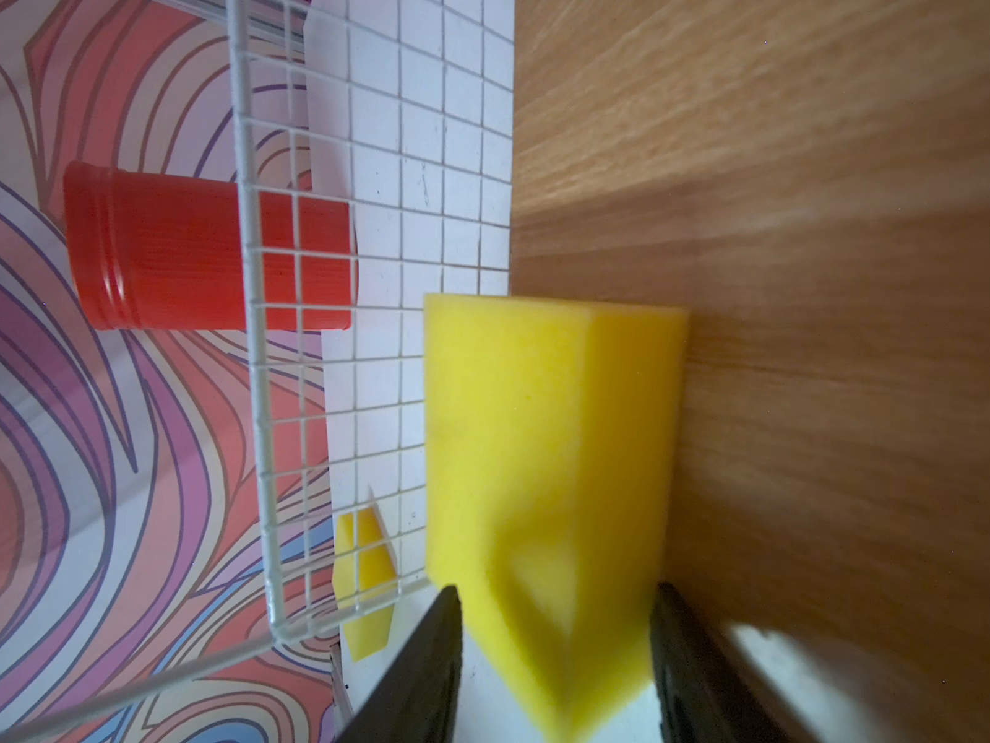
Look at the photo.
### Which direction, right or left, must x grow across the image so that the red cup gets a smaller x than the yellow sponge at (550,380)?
right

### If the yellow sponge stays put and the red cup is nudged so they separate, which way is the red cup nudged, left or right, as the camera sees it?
left

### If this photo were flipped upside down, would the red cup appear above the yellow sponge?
no

